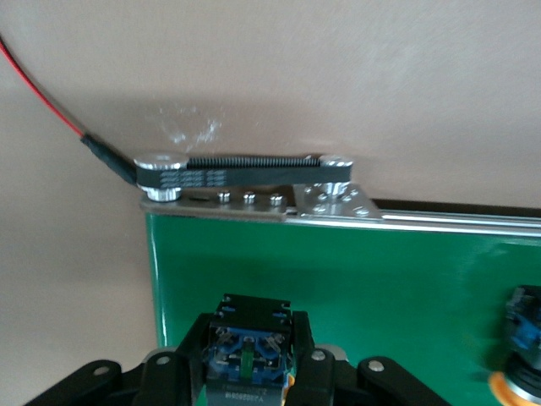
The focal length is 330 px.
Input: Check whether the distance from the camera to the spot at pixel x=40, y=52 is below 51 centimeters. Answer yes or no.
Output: yes
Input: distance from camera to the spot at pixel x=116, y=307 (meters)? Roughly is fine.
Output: around 0.29 meters
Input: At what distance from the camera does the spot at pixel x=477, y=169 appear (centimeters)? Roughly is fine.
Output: around 24 centimeters
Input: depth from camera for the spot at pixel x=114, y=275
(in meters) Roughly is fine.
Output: around 0.27 meters
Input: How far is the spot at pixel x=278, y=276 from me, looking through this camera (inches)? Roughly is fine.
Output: around 8 inches
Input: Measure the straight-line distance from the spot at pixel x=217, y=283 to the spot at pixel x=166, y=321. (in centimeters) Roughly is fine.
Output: around 5 centimeters
